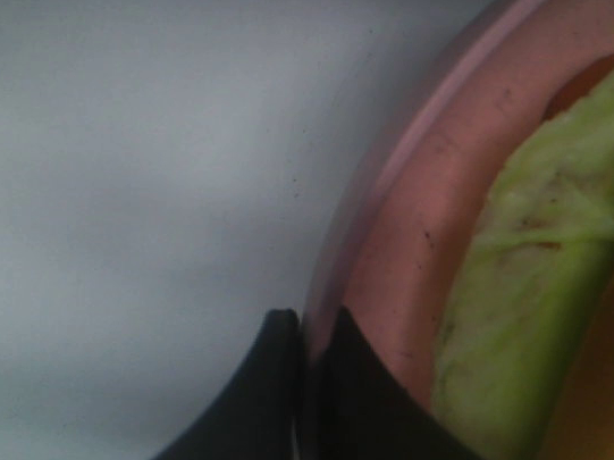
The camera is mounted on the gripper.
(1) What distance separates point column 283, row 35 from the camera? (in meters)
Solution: 0.198
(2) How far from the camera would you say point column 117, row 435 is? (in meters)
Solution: 0.220
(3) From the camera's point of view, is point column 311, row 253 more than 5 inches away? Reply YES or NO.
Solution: YES.
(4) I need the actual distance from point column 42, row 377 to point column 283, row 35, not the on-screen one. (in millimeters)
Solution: 147
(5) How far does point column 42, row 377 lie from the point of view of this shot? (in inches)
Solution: 8.0
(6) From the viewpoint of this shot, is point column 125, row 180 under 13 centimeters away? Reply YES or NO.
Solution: NO.
